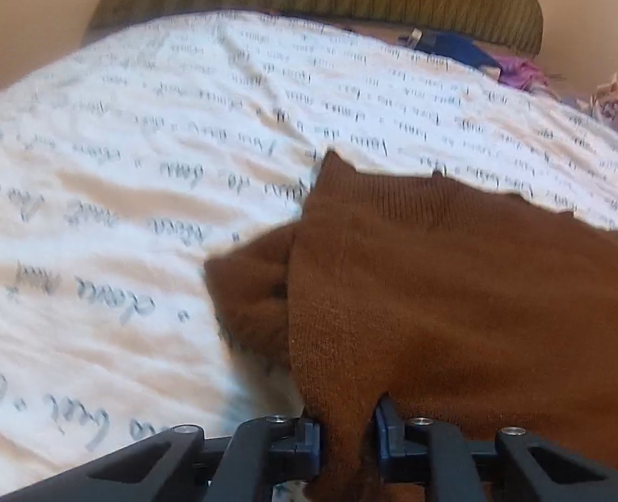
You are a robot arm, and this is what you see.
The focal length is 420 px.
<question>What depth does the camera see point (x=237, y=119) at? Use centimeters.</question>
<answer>around 37.1 centimeters</answer>
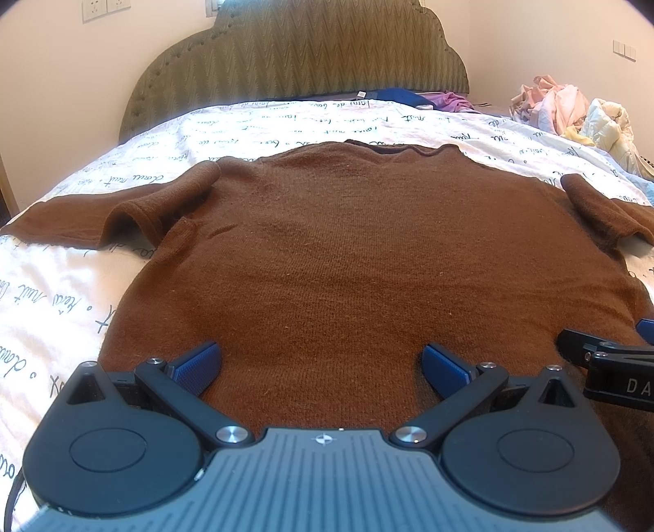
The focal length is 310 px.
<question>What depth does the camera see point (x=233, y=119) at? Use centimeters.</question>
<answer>around 49.9 centimeters</answer>
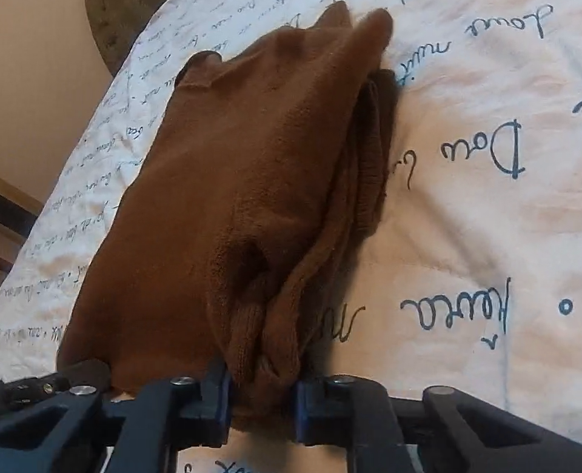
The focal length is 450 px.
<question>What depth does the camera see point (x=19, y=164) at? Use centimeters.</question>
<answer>around 109.3 centimeters</answer>
